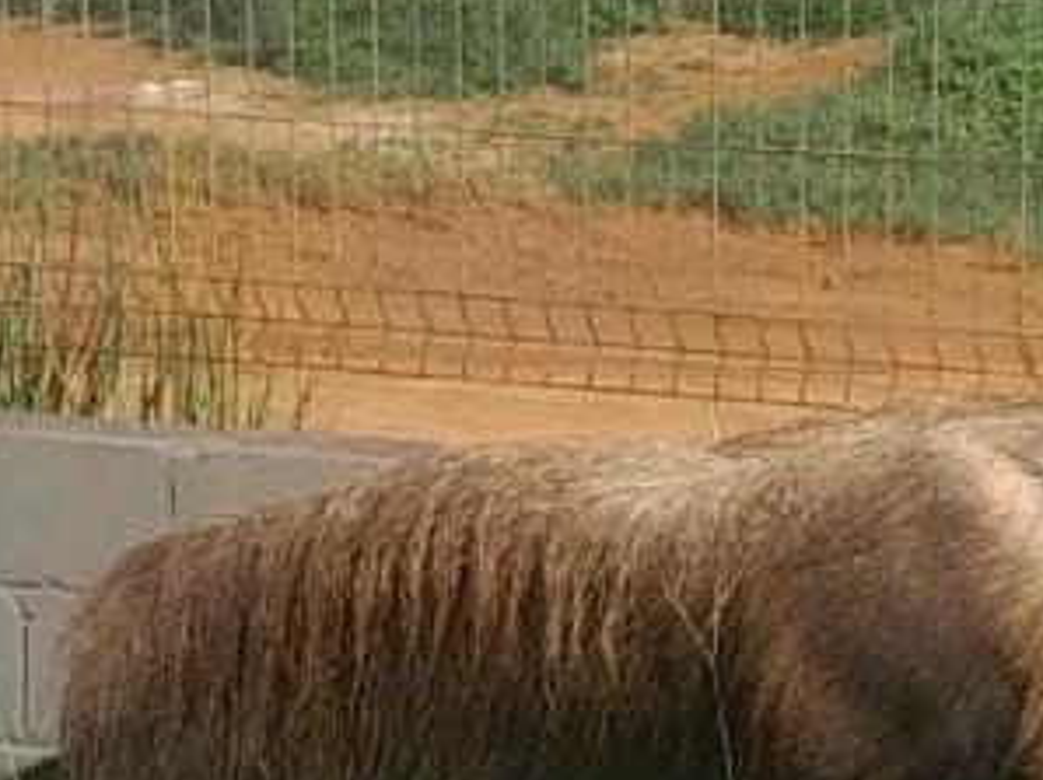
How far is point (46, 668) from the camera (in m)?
7.73
